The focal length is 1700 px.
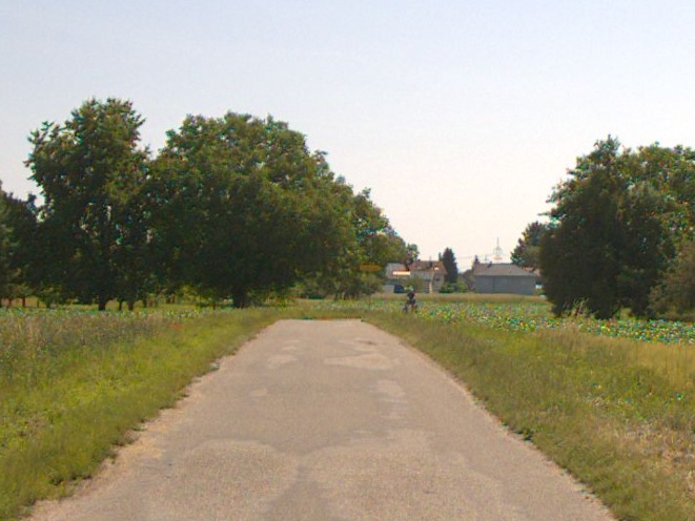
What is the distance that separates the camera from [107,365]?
2367 cm

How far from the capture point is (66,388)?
1977 centimetres

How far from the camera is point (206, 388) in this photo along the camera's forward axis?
2261cm

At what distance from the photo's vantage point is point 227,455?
1426cm

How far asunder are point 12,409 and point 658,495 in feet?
25.9

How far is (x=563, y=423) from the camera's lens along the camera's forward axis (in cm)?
1572

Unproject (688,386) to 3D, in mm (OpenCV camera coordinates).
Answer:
(3594, 1262, 17794)

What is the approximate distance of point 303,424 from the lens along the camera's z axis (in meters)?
16.6

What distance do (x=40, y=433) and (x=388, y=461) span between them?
318 centimetres

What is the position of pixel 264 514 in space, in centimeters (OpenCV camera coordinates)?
(-51, 150, 1056)

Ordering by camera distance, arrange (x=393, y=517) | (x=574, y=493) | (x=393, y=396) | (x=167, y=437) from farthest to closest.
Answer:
(x=393, y=396) > (x=167, y=437) > (x=574, y=493) > (x=393, y=517)

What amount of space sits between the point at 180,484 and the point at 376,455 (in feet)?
7.07

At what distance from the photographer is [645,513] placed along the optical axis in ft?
34.2

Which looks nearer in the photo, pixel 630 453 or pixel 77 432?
pixel 630 453

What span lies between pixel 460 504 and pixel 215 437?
16.5 feet

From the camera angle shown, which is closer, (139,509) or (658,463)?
(139,509)

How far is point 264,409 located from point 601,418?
15.0ft

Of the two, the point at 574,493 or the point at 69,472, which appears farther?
the point at 69,472

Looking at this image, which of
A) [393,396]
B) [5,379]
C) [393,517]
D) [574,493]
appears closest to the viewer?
[393,517]

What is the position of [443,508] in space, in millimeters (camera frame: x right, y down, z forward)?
(615, 1528, 10903)

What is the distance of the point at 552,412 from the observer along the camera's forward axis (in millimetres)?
16793

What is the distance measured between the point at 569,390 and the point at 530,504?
7141 millimetres

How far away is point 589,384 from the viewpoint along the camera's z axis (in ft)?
62.3
